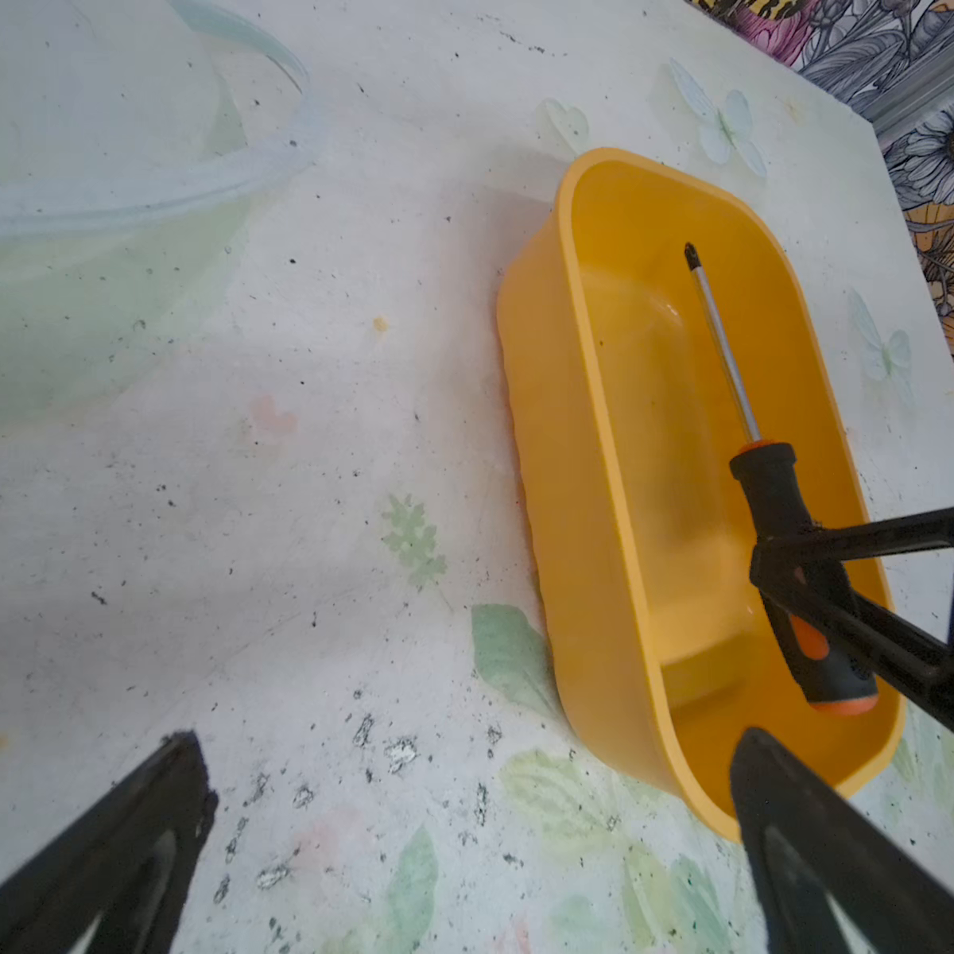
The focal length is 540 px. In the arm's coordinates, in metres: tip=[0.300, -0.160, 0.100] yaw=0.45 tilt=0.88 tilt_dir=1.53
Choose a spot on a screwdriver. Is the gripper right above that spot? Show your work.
Screwdriver: pixel (838, 687)
Going straight down, the gripper lands at: (333, 705)
Offset right in the picture ≈ 0.164 m
Offset up in the picture ≈ 0.003 m
Picture right, in the arm's axes = (cos(yaw), sin(yaw)) = (cos(0.45), sin(0.45)) = (0.900, 0.435)
Picture up, in the arm's axes = (-sin(yaw), cos(yaw)) = (-0.435, 0.900)
Move = offset right · picture right + offset up · picture up = 0.164 · (0.900, 0.435) + 0.003 · (-0.435, 0.900) = (0.146, 0.074) m
New position = tip + move = (0.300, -0.160) + (0.146, 0.074) = (0.446, -0.086) m
Distance to move = √(0.146² + 0.074²) = 0.164 m
Lined up (within 0.02 m)? 0.164 ≥ 0.02, so no
